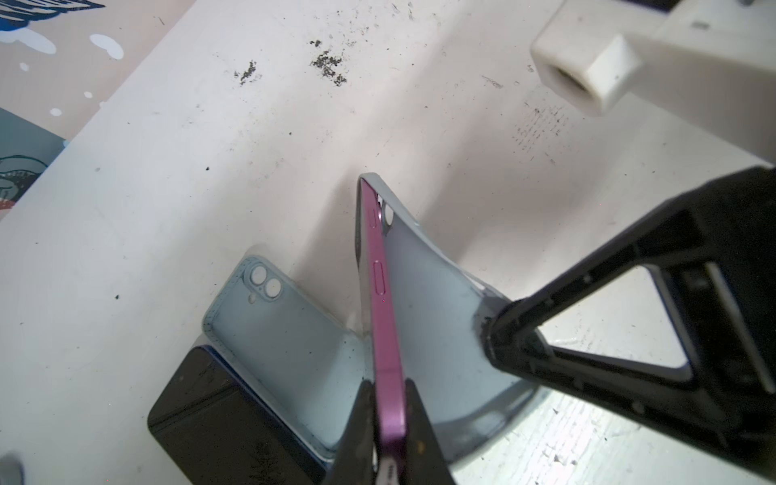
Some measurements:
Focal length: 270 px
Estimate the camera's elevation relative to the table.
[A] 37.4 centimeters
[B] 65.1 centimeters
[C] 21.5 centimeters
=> C
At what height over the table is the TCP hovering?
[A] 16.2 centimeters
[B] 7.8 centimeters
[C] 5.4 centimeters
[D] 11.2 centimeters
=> D
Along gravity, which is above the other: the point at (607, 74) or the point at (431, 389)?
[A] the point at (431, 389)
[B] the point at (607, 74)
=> B
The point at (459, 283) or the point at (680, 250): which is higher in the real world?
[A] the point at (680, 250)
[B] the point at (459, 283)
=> A
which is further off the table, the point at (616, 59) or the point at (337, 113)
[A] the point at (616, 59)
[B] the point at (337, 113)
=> A
